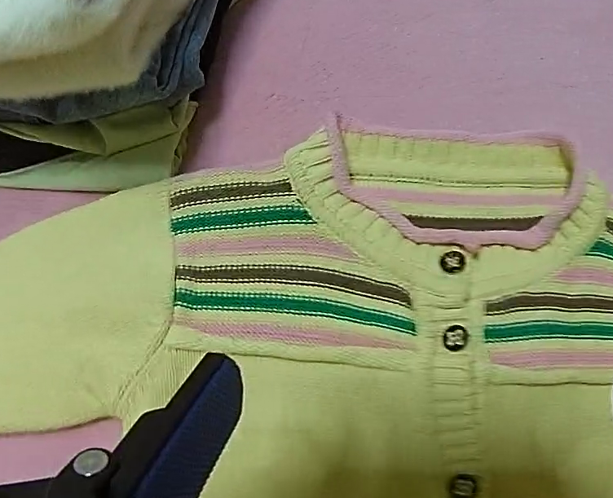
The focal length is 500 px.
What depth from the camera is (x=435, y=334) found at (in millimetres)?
225

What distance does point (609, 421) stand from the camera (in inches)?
7.82

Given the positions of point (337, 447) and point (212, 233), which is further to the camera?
point (212, 233)

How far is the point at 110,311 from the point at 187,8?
168 millimetres

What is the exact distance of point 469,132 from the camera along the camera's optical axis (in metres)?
0.270

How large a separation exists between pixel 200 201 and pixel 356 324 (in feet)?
0.337

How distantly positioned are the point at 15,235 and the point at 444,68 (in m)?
0.283

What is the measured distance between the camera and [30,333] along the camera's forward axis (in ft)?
0.792

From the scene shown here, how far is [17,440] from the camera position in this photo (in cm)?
22.3

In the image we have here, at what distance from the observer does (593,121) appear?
0.266m

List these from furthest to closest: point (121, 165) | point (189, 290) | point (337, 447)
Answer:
point (121, 165) → point (189, 290) → point (337, 447)

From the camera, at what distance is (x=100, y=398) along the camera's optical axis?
22.5cm

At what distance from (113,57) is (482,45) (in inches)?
8.94

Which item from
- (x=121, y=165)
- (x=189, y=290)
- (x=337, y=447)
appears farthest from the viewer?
(x=121, y=165)

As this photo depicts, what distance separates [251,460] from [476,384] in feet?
0.354

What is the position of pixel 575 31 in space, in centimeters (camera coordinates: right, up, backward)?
(18.5, 15.7, -29.7)

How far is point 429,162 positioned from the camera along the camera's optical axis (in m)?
0.261

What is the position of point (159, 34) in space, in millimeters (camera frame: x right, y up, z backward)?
(-80, 107, -236)

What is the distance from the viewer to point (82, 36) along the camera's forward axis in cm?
18.5

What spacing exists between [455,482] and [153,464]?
0.162m

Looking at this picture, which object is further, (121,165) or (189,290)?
(121,165)

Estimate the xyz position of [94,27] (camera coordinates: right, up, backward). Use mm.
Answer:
(-94, 89, -184)
